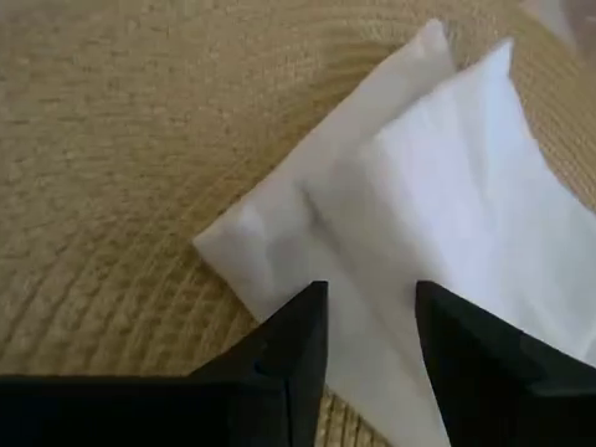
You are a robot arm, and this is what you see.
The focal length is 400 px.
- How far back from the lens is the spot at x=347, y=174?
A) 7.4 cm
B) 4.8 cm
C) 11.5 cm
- C) 11.5 cm
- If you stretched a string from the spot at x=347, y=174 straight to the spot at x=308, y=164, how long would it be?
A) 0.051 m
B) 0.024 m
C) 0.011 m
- C) 0.011 m
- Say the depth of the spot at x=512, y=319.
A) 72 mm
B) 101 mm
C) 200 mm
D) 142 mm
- D) 142 mm
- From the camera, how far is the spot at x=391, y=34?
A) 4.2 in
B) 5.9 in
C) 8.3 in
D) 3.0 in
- B) 5.9 in
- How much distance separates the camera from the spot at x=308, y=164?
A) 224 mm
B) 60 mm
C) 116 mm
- C) 116 mm
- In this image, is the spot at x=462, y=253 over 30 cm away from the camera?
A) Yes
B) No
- B) No
